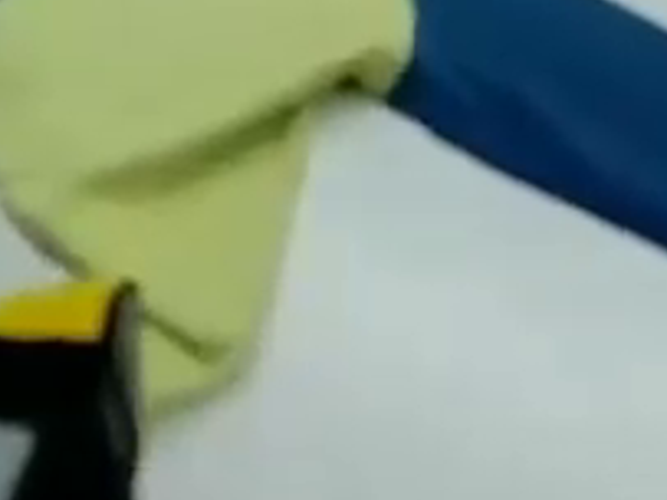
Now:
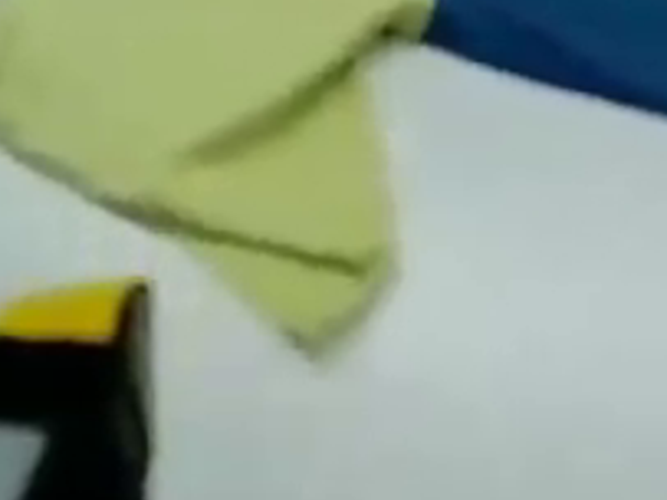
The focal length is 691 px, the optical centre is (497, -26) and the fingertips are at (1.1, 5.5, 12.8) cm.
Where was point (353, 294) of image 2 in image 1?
[196, 377]
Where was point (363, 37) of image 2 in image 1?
[315, 83]
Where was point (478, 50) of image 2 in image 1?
[447, 122]
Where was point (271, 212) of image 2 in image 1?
[146, 264]
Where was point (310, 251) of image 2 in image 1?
[167, 320]
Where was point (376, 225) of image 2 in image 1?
[251, 308]
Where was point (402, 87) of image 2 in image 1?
[343, 152]
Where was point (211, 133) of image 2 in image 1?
[116, 164]
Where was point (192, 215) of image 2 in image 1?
[74, 250]
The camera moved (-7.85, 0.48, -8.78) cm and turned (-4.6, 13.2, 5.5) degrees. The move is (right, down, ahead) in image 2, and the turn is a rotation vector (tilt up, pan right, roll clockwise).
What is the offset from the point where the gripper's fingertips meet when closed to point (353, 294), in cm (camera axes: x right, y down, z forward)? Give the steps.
Match in image 1: (196, 377)
Lens distortion: too large to triangulate
Estimated depth ≈ 26.8 cm
Right of the camera ≈ -6.2 cm
Down from the camera ≈ 13.7 cm
Offset = (right, down, depth) − fingertips = (-6.2, 13.7, 26.8) − (1.1, 5.5, 12.8) = (-7.3, 8.2, 14.0) cm
Between the fingers? no
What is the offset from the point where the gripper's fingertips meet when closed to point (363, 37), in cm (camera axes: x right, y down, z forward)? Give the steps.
Match in image 1: (315, 83)
Lens distortion: small
Without the rotation = (315, 83) rotated by (4.6, -13.2, -5.5) degrees = (144, 60)
Disparity in x = 144 − 363 = -219 px
Pixels from centre = 144 − 497 = -353 px
Depth = (focal length × move right − pixels from centre × move ahead) / disparity = (691 × (-7.85) − (-353) × (-8.78)) / (-219) = (-5424.35 − 3099.34) / (-219) = -8523.69 / (-219) = 38.9 cm
Right of the camera ≈ -7.7 cm
Down from the camera ≈ 3.7 cm
Offset = (right, down, depth) − fingertips = (-7.7, 3.7, 38.9) − (1.1, 5.5, 12.8) = (-8.8, -1.8, 26.1) cm
Between the fingers? no
